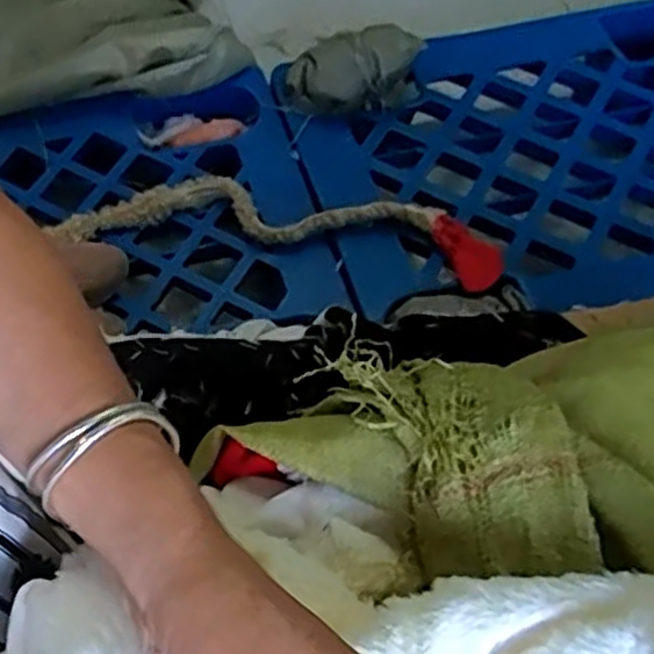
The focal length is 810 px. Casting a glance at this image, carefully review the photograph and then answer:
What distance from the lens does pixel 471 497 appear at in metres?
0.47

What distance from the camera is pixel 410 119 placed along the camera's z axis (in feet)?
4.18

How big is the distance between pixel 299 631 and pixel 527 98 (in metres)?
1.15

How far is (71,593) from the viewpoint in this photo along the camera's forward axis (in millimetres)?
317

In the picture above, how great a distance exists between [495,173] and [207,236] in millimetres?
417

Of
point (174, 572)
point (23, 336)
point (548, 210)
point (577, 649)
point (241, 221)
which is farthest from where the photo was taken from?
point (548, 210)

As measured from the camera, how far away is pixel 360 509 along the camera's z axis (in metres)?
0.50

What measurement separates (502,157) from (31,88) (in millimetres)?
669

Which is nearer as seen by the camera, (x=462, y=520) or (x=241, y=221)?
(x=462, y=520)

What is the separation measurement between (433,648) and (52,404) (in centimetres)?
22.6

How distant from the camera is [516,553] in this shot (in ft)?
1.50

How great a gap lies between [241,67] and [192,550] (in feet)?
3.50

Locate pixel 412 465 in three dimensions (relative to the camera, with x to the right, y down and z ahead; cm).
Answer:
(5.0, 8.5, 49.4)

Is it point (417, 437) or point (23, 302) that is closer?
point (23, 302)

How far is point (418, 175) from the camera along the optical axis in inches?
47.02

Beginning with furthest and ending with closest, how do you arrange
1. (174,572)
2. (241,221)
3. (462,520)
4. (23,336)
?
(241,221), (462,520), (23,336), (174,572)

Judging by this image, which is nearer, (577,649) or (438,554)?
(577,649)

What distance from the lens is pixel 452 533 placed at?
1.547 ft

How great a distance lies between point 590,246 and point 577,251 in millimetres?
18

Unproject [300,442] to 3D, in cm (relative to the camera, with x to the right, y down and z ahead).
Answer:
(-1.7, 7.2, 49.9)

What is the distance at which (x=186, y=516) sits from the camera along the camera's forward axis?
29.2 cm

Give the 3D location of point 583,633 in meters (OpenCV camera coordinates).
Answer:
(0.124, 0.151, 0.400)

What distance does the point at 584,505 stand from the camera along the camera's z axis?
0.45 metres
